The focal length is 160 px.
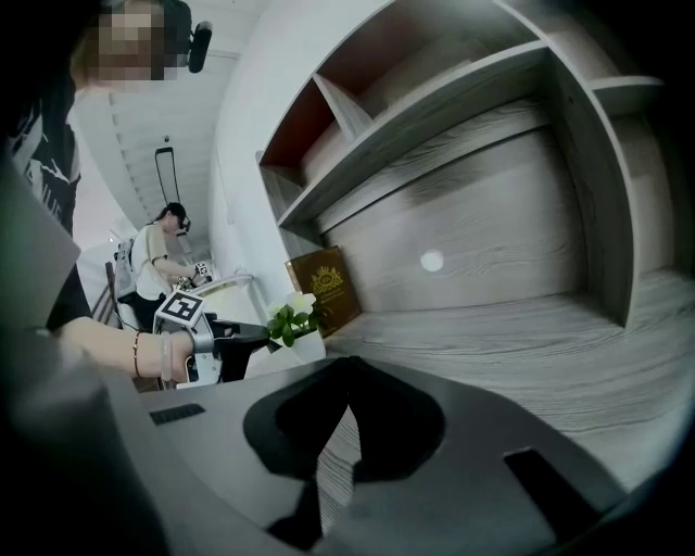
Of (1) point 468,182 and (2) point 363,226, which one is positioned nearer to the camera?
(1) point 468,182

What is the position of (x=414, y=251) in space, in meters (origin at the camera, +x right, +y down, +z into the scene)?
(0.142, -0.061, 0.345)

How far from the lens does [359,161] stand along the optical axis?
0.827ft

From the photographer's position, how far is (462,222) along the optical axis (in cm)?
26.1

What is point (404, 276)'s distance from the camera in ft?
1.249

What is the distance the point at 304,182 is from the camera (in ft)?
1.602

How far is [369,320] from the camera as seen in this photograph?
42.9 cm

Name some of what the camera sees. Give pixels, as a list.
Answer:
- small white pot [300,351]

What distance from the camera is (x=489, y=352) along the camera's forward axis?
6.68 inches

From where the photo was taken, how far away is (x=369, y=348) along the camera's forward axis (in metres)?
0.306

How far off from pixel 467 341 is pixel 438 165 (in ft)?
0.988

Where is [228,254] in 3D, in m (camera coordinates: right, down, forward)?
(-1.518, -0.308, 1.779)

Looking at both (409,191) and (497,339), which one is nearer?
(497,339)

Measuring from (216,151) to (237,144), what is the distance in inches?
33.74

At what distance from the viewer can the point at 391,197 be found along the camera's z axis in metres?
0.330

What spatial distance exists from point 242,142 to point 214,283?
2.768 ft

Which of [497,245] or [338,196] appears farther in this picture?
[338,196]

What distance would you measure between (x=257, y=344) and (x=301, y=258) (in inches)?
8.94
